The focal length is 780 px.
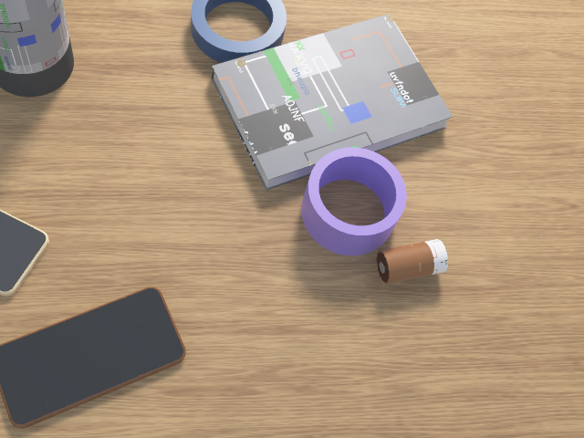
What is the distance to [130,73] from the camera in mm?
838

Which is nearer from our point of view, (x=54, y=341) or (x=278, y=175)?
(x=54, y=341)

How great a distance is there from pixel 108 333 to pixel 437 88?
0.451m

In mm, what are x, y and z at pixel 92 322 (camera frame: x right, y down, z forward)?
(-181, 94, 705)

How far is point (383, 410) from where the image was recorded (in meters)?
0.713

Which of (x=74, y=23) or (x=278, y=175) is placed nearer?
(x=278, y=175)

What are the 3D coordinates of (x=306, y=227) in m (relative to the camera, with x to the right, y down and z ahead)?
(0.014, 0.009, 0.783)

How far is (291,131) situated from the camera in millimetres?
805

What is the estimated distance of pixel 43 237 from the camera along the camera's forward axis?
0.734 m

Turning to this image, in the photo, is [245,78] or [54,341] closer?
[54,341]

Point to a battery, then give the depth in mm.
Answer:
[411,261], 747 mm

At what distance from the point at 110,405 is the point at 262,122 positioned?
31.8cm

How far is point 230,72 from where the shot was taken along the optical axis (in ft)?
2.716

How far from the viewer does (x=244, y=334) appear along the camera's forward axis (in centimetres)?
72.7

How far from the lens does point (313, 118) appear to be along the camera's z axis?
0.816m

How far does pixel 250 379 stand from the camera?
710 mm

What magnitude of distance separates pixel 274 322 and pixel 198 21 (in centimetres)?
34.4

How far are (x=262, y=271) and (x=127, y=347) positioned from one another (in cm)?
14.8
